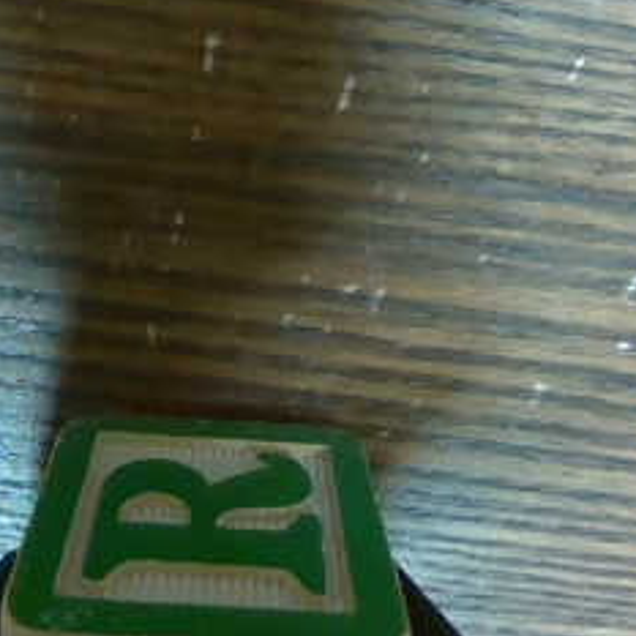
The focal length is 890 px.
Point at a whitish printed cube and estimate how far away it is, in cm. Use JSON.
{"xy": [208, 634], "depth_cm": 6.8}
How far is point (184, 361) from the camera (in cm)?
9.4
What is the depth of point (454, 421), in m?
0.097
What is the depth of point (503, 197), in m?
0.085
